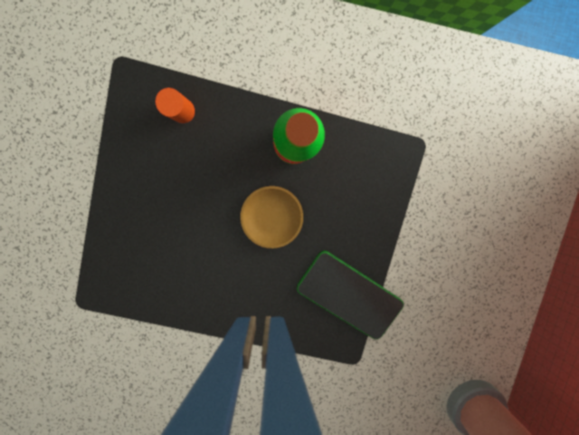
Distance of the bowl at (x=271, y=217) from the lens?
41.9 cm
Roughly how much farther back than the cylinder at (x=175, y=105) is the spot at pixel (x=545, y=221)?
9.3 cm
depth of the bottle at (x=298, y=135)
27.2 cm
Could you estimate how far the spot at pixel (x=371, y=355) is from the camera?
46.3 cm
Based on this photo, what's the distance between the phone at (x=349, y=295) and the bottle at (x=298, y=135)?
26.5 cm
